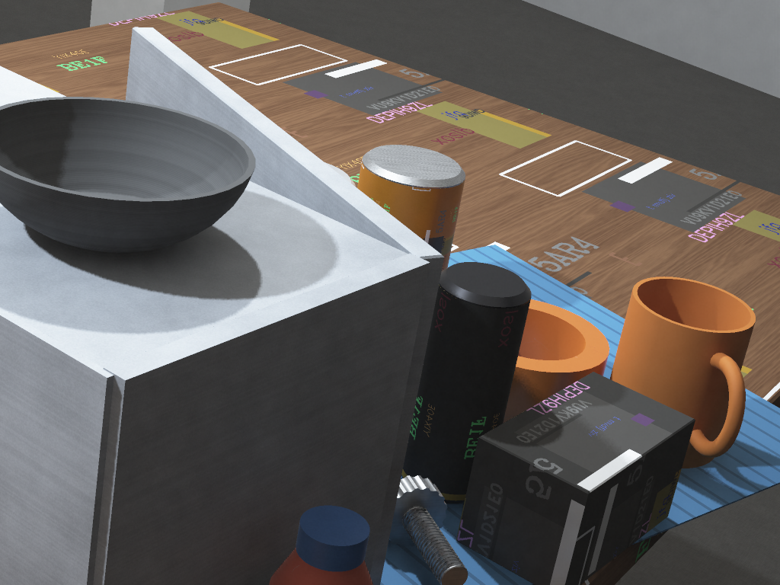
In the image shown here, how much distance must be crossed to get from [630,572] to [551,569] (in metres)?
1.248

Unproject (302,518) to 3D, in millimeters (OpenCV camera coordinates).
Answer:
(-37, 96, 647)

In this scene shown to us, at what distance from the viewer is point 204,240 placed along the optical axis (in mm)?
680

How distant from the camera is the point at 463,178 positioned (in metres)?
1.071

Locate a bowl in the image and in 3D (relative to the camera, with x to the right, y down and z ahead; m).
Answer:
(117, 167), at (-0.126, -0.058, 0.710)

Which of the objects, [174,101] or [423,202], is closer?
[174,101]

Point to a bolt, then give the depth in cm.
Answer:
(423, 529), 81.0 cm

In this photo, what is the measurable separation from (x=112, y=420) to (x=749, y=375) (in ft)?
2.157

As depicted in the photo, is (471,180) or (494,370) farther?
(471,180)

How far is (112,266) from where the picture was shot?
0.640 m

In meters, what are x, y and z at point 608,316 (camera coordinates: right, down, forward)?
(0.167, 0.018, 1.162)

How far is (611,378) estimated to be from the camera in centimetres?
98.5

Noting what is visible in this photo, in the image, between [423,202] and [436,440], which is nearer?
[436,440]

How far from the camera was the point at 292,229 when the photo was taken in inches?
27.87

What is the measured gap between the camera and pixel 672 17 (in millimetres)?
4503

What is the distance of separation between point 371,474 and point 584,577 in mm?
168

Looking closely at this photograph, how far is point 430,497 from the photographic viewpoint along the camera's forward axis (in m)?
0.828

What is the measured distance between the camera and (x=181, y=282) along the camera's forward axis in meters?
0.638

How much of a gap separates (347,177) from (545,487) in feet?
1.002
